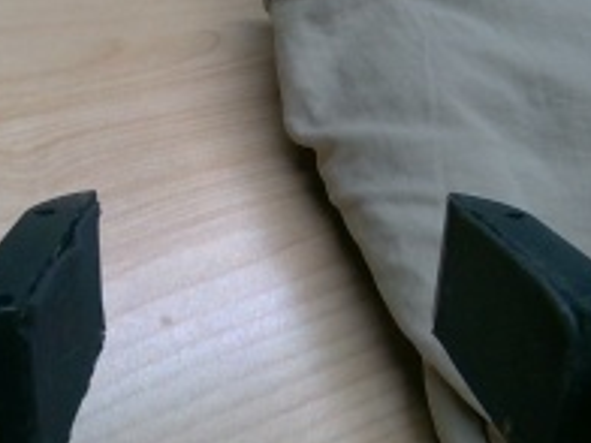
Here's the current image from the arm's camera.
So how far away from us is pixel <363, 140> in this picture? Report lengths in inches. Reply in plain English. Looking through the camera, pixel <363, 140> is about 8 in away.
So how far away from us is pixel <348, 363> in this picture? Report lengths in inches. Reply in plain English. Looking through the camera, pixel <348, 363> is about 7 in away.
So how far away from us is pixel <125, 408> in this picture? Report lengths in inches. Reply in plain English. Looking through the camera, pixel <125, 408> is about 6 in away.
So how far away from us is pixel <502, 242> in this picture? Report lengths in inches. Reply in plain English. Looking through the camera, pixel <502, 242> is about 3 in away.
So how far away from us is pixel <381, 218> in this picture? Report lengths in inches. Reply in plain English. Looking through the camera, pixel <381, 218> is about 7 in away.
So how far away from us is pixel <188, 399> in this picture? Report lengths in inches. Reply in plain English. Looking through the camera, pixel <188, 399> is about 7 in away.
